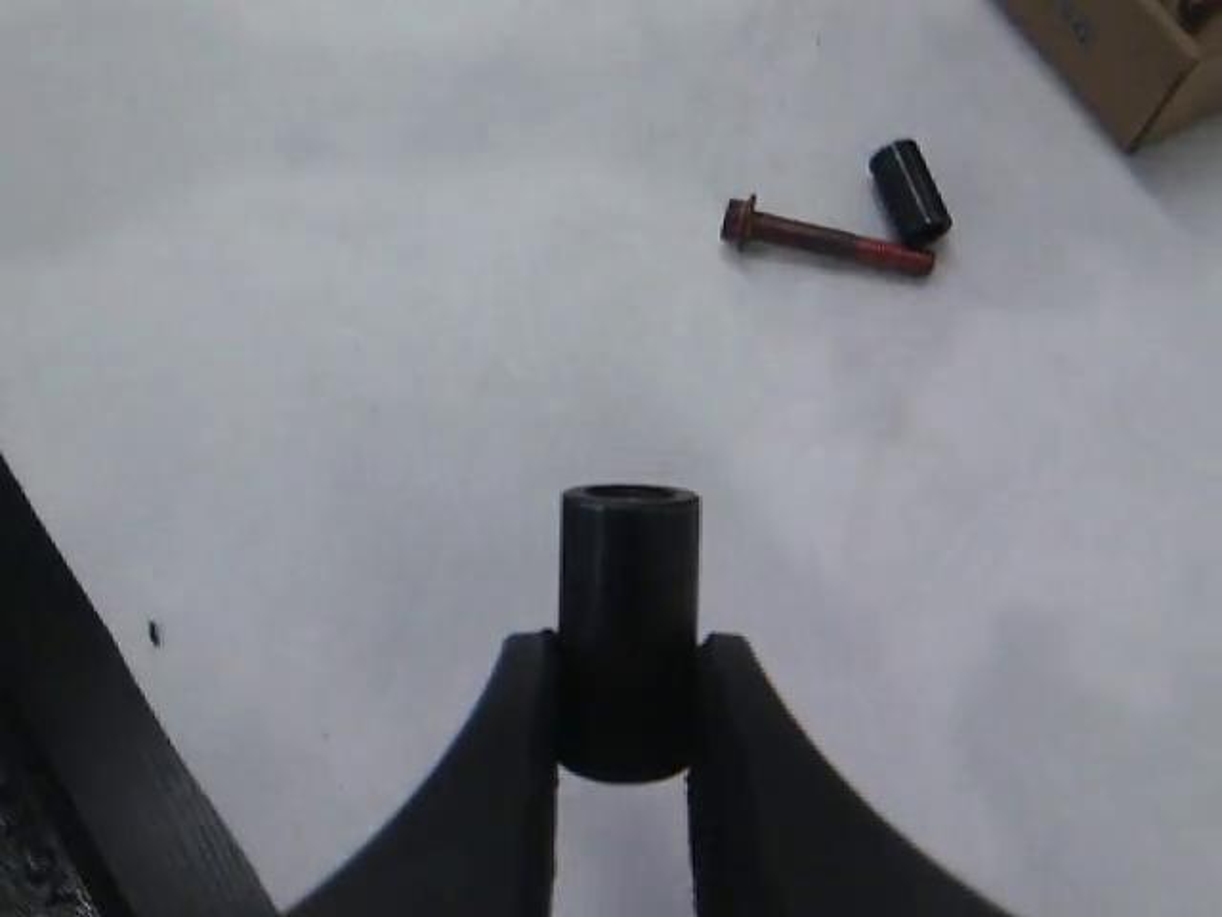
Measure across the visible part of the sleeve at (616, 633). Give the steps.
Real size ≈ 1.7 cm
Edges: (556, 633), (697, 634)
Size in pixels = √((697 - 556)² + (634 - 633)²) = 141 px
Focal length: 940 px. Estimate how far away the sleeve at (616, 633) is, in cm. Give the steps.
Depth = focal length × real size / size in pixels = 940 × 1.7 / 141 = 11.3 cm
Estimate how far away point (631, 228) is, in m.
0.357
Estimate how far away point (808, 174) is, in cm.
35.5
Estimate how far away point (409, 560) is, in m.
0.329
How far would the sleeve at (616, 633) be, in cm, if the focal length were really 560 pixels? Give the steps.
Depth = focal length × real size / size in pixels = 560 × 1.7 / 141 = 6.8 cm
